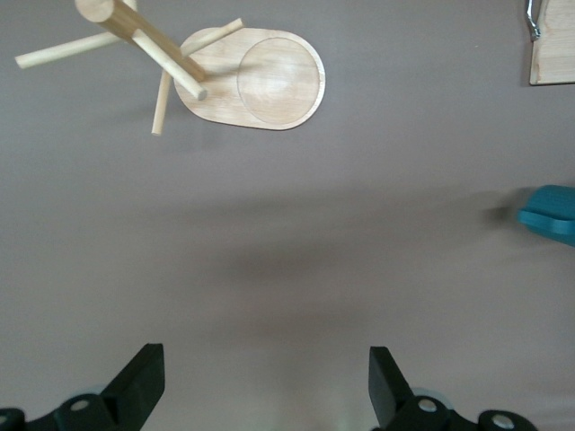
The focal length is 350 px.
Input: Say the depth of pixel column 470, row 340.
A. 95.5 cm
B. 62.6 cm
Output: B
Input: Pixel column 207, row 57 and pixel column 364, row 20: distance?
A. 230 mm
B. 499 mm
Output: A
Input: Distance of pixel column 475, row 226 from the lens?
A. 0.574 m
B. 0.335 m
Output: A
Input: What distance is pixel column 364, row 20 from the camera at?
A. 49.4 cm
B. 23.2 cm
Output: A
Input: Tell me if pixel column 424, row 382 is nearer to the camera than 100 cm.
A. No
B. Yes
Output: B
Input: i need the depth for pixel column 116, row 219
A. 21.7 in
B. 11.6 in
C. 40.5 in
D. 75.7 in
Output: A
